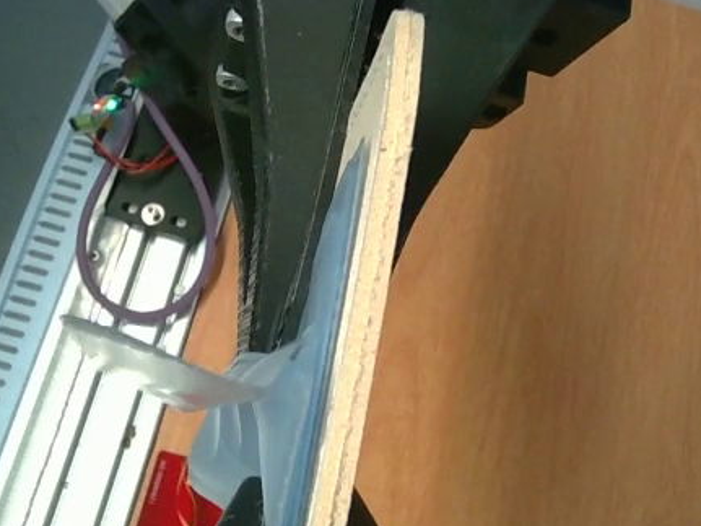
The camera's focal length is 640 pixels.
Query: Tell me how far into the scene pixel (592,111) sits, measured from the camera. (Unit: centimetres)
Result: Maybe 53.4 centimetres.
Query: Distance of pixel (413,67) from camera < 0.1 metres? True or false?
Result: true
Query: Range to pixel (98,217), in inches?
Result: Depth: 17.0 inches.
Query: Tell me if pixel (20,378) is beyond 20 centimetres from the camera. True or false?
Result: true
